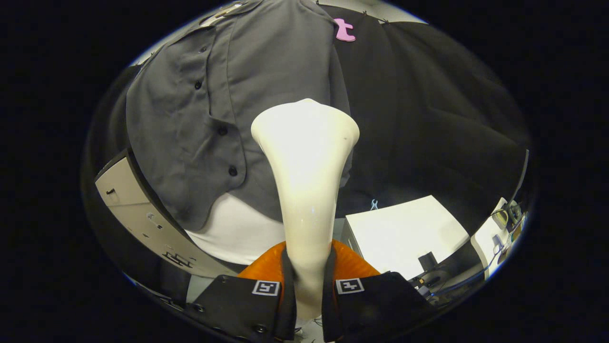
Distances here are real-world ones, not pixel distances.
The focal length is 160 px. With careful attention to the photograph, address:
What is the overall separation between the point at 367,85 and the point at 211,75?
0.878 m

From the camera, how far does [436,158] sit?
2.391 ft

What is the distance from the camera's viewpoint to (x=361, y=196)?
51.56 inches

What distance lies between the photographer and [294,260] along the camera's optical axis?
4.13 inches

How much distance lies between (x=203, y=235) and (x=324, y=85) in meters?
0.413

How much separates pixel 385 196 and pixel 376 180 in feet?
0.663

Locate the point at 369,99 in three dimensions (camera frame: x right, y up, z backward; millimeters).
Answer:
(374, 543, -784)

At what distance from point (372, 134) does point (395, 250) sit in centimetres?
80.9

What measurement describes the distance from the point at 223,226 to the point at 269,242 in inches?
4.12

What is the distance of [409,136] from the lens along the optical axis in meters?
0.849

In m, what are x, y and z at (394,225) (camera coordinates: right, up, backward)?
(0.369, -0.235, -0.565)

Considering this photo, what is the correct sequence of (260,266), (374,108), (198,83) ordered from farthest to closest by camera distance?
(374,108) → (198,83) → (260,266)

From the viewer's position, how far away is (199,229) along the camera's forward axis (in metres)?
0.259

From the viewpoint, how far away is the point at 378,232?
1.782ft

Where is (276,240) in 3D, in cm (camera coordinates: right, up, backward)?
(-6.9, -15.5, -30.4)

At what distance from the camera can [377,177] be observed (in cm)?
119.0

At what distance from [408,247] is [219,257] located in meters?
0.668

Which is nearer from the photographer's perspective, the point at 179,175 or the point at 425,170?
the point at 179,175

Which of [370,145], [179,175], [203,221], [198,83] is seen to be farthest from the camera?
[370,145]

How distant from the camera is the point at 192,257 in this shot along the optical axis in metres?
0.433

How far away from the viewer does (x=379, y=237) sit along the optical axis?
525mm

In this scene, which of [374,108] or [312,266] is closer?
[312,266]

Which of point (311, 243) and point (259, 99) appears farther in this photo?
point (259, 99)
